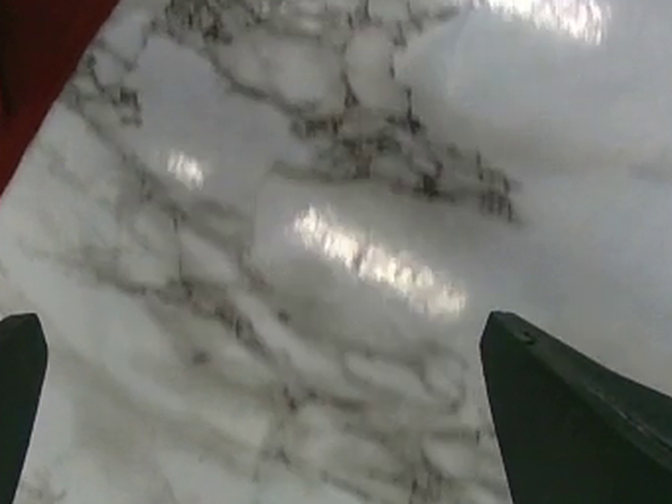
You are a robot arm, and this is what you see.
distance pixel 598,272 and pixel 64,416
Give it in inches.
7.8 in
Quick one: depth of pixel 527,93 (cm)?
Close to 19.7 cm.
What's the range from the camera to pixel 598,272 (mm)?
About 200 mm from the camera.
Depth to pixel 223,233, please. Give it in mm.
It's roughly 241 mm from the lens.
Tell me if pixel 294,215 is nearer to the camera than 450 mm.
Yes
